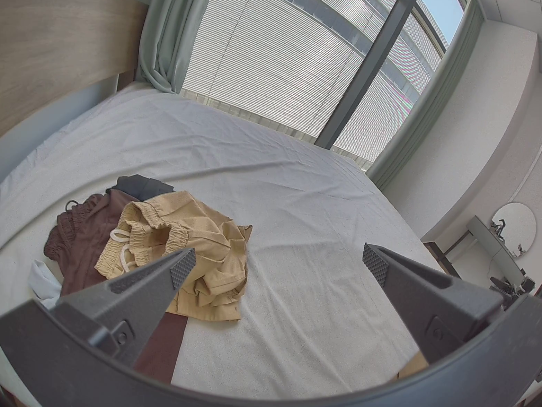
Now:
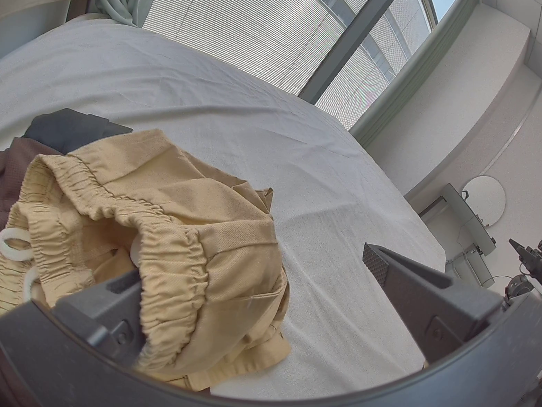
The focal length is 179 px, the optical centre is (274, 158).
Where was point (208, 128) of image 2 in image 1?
[221, 183]
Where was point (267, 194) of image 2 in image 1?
[247, 229]
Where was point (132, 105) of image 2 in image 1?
[173, 168]
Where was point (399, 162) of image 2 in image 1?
[422, 198]
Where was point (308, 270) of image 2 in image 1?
[270, 281]
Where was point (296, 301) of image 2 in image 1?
[254, 295]
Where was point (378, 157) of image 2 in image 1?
[400, 191]
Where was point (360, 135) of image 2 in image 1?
[379, 174]
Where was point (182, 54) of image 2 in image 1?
[210, 118]
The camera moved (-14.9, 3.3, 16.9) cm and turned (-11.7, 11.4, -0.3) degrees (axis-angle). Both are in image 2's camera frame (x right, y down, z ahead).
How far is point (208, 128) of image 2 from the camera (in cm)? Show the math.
In image 1: (221, 183)
Lens distortion: small
Without the rotation = (221, 183) rotated by (11.7, -11.4, 0.3) degrees = (180, 146)
Disparity in x = 180 - 208 = -28 px
Pixels from centre = 180 - 274 = -94 px
Depth = (focal length * move right - pixels from centre * move ahead) / disparity = (179 * (-14.9) - (-94) * 16.9) / (-28) = (-2667.1 - (-1588.6)) / (-28) = -1078.5 / (-28) = 38.5 cm
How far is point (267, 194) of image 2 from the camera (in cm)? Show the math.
In image 1: (247, 229)
Lens distortion: small
Without the rotation = (247, 229) rotated by (11.7, -11.4, 0.3) degrees = (211, 191)
Disparity in x = 211 - 267 = -56 px
Pixels from centre = 211 - 274 = -63 px
Depth = (focal length * move right - pixels from centre * move ahead) / disparity = (179 * (-14.9) - (-63) * 16.9) / (-56) = (-2667.1 - (-1064.7)) / (-56) = -1602.4 / (-56) = 28.6 cm
